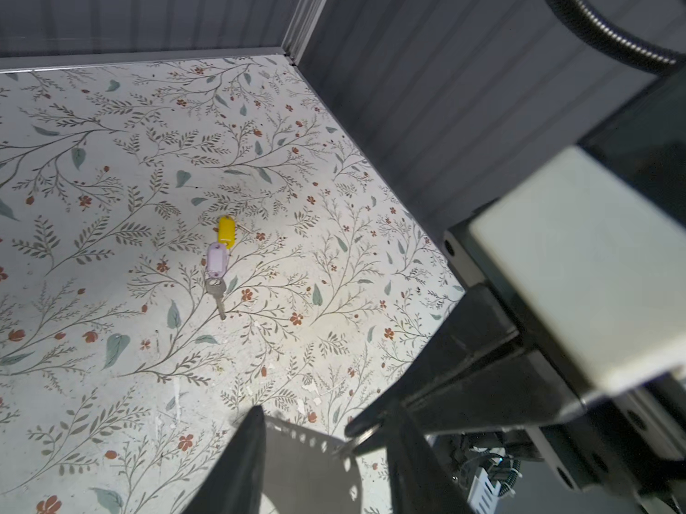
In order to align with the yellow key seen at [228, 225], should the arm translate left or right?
Left, no doubt.
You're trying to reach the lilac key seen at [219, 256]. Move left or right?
I'm going with left.
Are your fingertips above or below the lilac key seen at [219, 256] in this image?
In the image, the fingertips are below the lilac key seen at [219, 256].
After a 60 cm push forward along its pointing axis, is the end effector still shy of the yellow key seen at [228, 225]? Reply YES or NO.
NO
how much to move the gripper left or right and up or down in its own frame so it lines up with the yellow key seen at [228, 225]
Move the gripper 5.4 in left and 3.5 in down.
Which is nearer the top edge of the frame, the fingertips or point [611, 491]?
The fingertips are nearer the top of the frame than point [611, 491].
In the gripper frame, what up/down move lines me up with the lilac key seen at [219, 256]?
The up/down offset of the lilac key seen at [219, 256] from the tool axis, in the gripper's own frame, is 4.5 in down.
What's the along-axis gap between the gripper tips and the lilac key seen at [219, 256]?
Something like 11.7 in.
